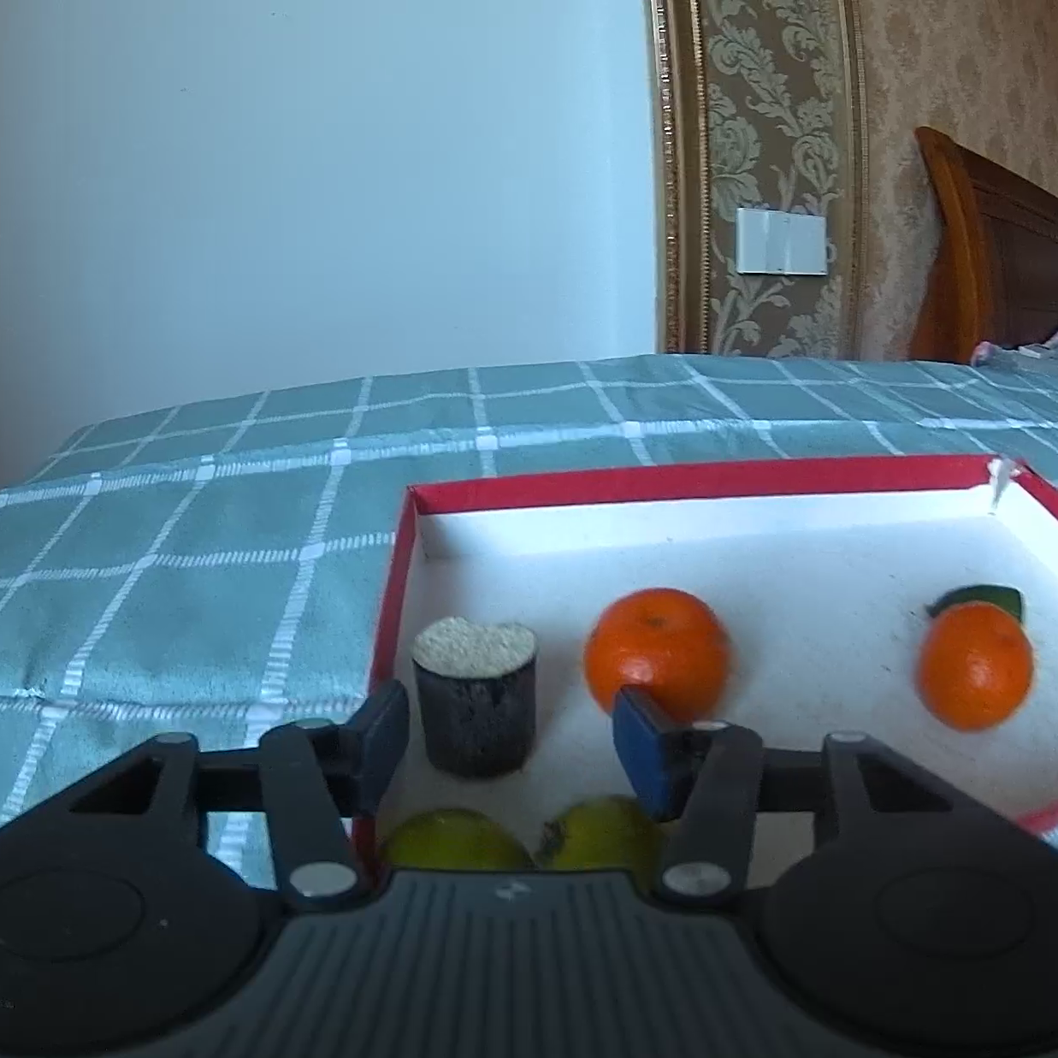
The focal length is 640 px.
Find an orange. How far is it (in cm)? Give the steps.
Location: (659, 639)
Edges: (586, 644), (729, 661)
Size in pixels = sqrt((729 - 586)^2 + (661 - 644)^2) = 144 px
Real size ≈ 4.2 cm
Distance = focal length * real size / size in pixels = 640 * 4.2 / 144 = 18.7 cm
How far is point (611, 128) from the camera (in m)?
0.681
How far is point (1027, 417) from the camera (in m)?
0.436
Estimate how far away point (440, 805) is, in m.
0.167
